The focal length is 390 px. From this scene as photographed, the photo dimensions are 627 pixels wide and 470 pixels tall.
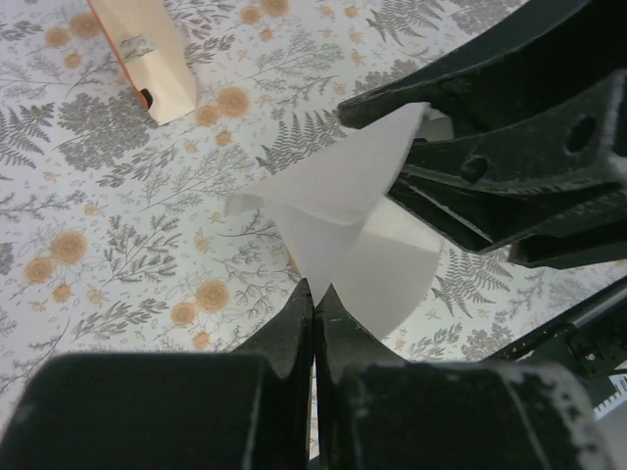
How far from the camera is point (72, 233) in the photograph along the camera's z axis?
46.6 cm

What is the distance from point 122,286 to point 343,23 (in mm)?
488

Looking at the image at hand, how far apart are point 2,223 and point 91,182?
0.358ft

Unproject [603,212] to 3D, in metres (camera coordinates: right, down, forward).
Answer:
(0.067, -0.005, 0.089)

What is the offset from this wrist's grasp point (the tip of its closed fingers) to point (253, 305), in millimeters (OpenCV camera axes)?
(-82, 69, 338)

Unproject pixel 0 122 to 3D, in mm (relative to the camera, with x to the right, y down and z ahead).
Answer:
(-398, -141, 474)

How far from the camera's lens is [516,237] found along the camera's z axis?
0.132 m

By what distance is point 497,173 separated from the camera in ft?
0.344

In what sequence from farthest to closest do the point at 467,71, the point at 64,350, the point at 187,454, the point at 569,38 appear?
1. the point at 64,350
2. the point at 467,71
3. the point at 569,38
4. the point at 187,454

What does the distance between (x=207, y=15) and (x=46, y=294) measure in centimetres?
43.0

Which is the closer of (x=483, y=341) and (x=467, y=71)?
(x=467, y=71)

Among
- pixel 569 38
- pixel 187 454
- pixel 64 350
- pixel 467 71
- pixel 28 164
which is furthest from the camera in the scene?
pixel 28 164

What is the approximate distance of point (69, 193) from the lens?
473 mm

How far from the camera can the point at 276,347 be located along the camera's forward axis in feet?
0.268

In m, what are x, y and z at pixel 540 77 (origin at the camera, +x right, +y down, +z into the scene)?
(0.070, -0.050, 0.120)

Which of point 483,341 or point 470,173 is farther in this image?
point 483,341

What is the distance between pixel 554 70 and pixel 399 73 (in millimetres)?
509

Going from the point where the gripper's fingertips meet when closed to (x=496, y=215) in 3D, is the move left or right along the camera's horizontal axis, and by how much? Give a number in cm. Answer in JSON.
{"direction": "right", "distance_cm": 6.8}

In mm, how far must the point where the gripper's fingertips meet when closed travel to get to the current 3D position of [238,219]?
371

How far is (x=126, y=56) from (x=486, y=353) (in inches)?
25.04

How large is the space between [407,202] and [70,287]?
449 millimetres

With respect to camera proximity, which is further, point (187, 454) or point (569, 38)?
point (569, 38)

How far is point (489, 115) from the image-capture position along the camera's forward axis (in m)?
0.143

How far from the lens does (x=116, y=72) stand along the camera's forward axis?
0.510 meters

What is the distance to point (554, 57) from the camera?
11.1cm

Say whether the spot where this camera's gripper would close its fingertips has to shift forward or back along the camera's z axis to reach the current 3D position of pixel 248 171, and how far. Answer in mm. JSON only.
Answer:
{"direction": "forward", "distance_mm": 367}

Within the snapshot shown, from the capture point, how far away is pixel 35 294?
1.468ft
